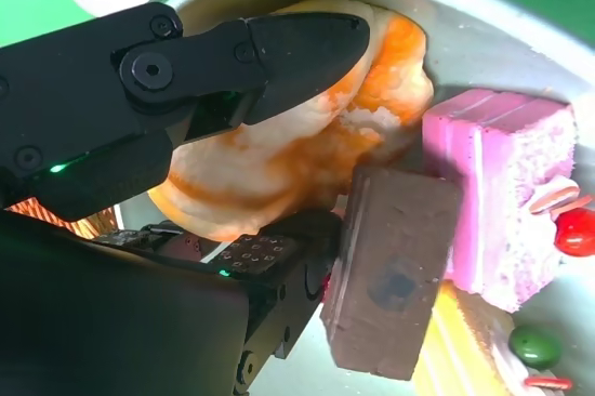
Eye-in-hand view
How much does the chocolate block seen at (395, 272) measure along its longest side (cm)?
about 6.3 cm
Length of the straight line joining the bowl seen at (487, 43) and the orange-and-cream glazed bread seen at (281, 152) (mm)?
about 74 mm
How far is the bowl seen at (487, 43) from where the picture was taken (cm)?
about 12.0 cm
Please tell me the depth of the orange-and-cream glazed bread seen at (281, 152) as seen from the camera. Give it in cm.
about 15.9 cm
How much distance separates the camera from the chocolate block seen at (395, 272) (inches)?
about 5.2 in
